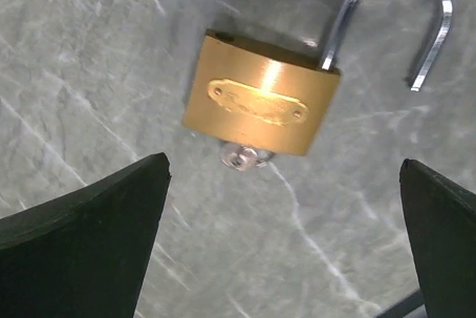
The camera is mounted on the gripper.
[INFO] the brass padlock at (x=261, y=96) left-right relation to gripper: left
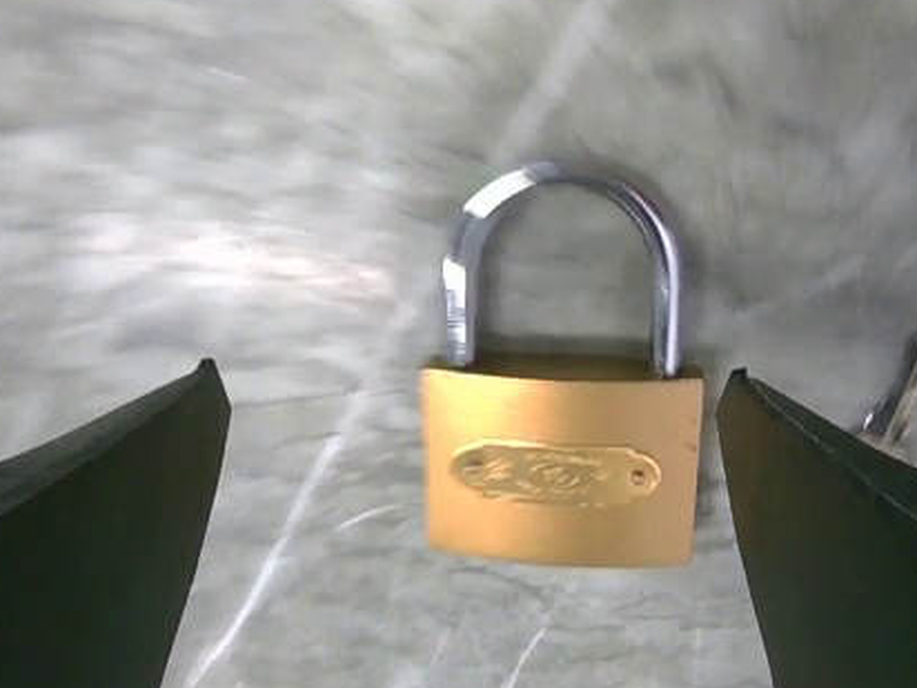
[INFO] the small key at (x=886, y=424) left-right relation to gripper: right
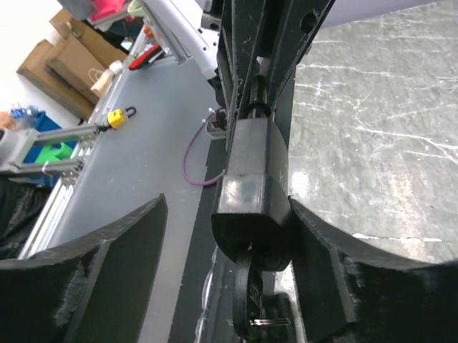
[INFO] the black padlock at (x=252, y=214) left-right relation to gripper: right
